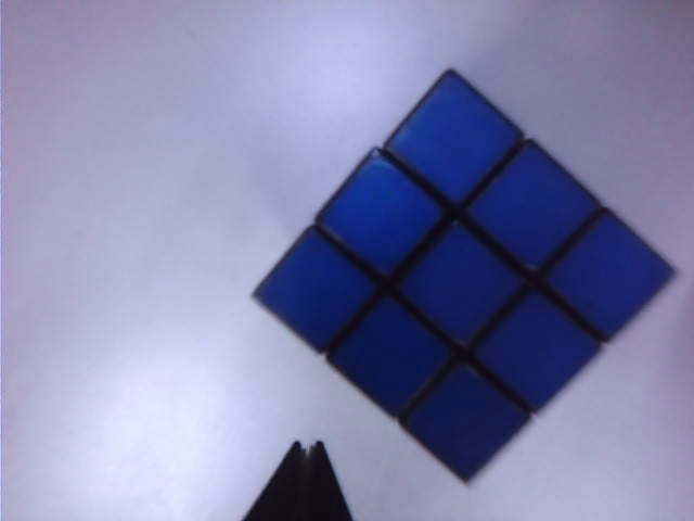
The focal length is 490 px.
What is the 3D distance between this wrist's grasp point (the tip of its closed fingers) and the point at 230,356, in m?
0.070

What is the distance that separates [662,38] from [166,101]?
14.5cm

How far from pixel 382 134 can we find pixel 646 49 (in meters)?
0.079

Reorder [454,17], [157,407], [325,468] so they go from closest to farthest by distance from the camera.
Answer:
1. [325,468]
2. [454,17]
3. [157,407]

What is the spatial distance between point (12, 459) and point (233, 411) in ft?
0.261

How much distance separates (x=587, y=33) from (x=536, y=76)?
0.71 inches

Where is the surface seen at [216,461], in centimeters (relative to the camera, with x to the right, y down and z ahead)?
(-4.5, 6.7, 16.4)

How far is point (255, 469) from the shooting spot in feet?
0.536

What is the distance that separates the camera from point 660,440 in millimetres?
155

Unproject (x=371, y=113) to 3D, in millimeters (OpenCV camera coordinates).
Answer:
(5, -43, 147)

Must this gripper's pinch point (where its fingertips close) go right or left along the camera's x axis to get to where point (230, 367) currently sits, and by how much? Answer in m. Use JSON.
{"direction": "left", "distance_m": 0.031}

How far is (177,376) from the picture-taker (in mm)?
160

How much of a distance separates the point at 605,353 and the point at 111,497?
16.8cm

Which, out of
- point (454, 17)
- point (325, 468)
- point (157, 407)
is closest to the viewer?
point (325, 468)

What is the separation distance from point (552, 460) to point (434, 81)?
123mm

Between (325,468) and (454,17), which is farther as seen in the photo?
(454,17)

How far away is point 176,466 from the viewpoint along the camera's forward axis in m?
0.165

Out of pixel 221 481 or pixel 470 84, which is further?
pixel 221 481

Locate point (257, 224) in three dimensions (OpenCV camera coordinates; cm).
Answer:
(-3.0, -1.1, 15.3)

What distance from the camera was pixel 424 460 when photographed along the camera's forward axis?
0.160m

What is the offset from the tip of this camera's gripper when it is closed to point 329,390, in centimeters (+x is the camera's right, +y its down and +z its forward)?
(0.1, 0.5, 6.3)

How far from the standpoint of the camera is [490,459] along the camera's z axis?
0.159m

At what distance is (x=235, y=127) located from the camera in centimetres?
14.9

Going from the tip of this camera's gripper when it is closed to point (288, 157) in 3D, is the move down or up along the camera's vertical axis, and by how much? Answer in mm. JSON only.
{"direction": "up", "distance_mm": 68}

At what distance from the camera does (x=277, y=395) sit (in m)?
0.160

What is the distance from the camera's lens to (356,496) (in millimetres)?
163
